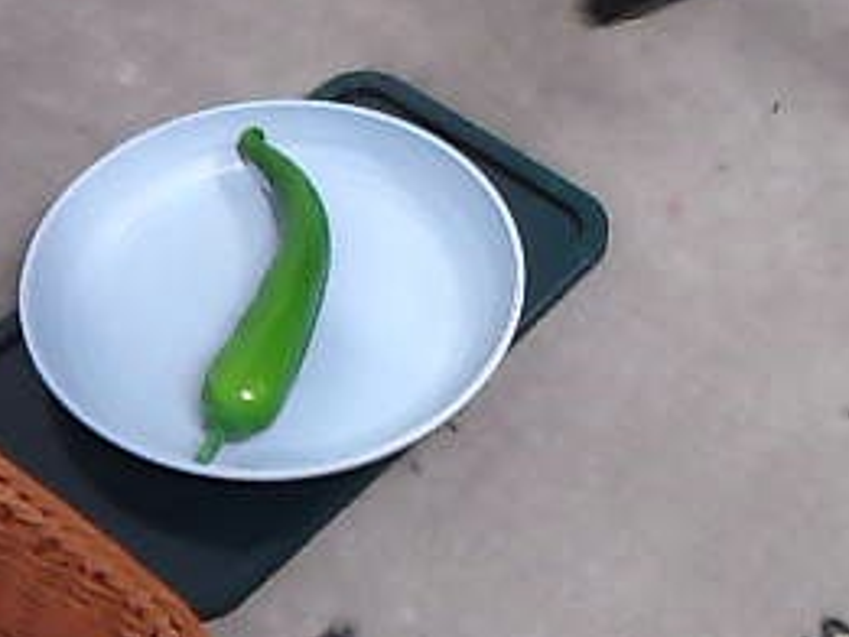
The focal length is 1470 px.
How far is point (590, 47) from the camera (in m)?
0.736
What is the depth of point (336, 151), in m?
0.668
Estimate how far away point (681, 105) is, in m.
0.715
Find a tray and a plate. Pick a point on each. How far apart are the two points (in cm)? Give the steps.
Tray: pixel (213, 537), depth ≈ 55.0 cm
Plate: pixel (148, 258), depth ≈ 62.8 cm
Offset in the image plane ≈ 12.0 cm
Depth offset = 62.8 - 55.0 = 7.8 cm
Straight-line distance = √(offset in the image plane² + depth offset²) = √(12.0² + 7.8²) = 14.3 cm
